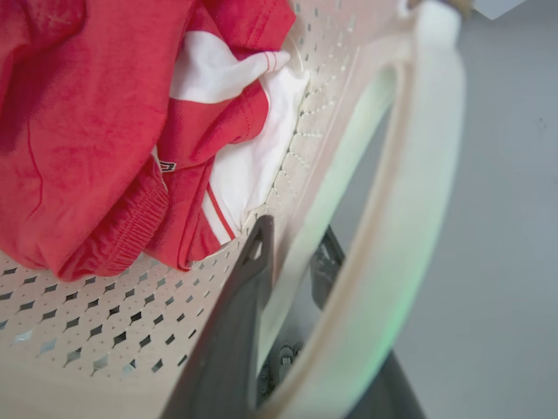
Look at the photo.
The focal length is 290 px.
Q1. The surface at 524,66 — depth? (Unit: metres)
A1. Approximately 0.391 metres.

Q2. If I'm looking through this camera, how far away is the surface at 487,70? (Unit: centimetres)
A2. It's roughly 39.0 centimetres from the lens.

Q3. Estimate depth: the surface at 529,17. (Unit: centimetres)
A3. 38.6 centimetres from the camera.

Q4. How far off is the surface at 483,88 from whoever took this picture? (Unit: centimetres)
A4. Looks like 38.7 centimetres.

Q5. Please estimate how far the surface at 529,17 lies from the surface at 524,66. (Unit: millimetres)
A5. ~73 millimetres

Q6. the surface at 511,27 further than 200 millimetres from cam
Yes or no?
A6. Yes

